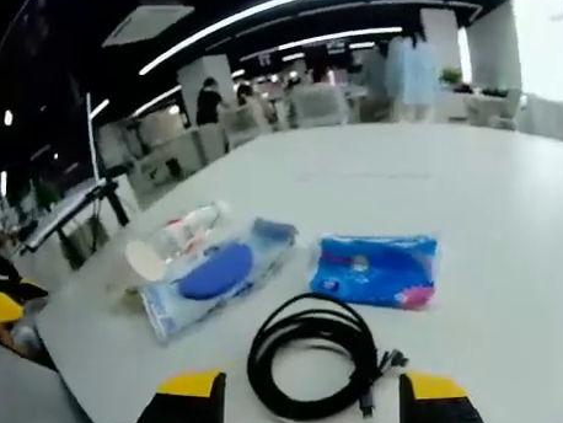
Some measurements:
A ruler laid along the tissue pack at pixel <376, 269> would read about 5 inches.
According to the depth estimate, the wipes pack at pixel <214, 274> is 12 inches from the camera.
